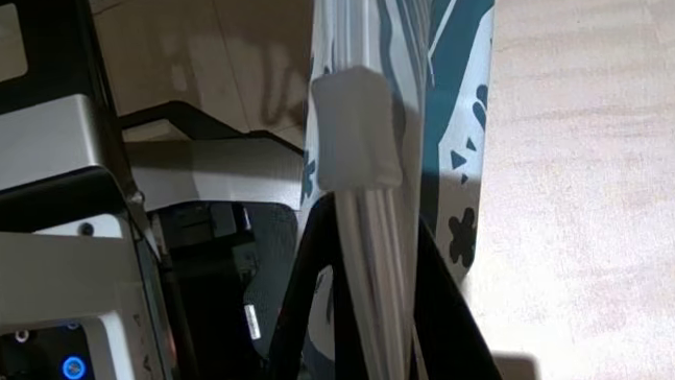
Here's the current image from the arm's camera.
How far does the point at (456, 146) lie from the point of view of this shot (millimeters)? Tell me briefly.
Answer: Its depth is about 141 millimetres.
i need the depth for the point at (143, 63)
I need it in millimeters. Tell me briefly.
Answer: It's 1134 millimetres away.
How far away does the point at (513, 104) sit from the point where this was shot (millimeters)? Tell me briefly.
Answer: Estimated at 286 millimetres.
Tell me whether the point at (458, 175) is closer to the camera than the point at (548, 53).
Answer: yes
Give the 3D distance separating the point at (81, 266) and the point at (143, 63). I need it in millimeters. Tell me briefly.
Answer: It's about 825 millimetres.
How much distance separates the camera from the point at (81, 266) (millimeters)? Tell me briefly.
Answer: About 372 millimetres from the camera.
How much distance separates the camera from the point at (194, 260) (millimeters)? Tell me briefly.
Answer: 856 millimetres, roughly.
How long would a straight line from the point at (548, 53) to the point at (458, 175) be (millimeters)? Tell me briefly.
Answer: It comes to 168 millimetres.
